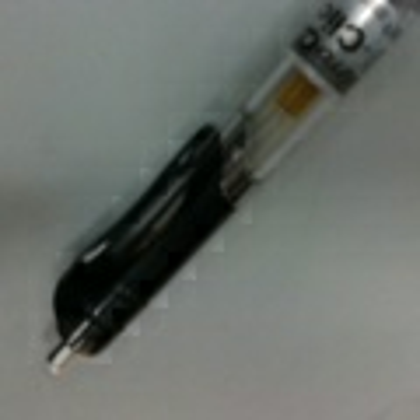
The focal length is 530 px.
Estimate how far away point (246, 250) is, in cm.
10.7
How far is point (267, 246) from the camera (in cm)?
10.6
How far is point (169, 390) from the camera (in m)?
0.119
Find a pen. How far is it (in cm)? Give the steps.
Position in the image: (117, 278)
Endpoints: (189, 142), (242, 193)
Size in the image = sqrt((242 - 189)^2 + (193 - 142)^2) = 74 px
True size ≈ 1.3 cm
Depth = focal length * true size / size in the image = 530 * 1.3 / 74 = 9.3 cm
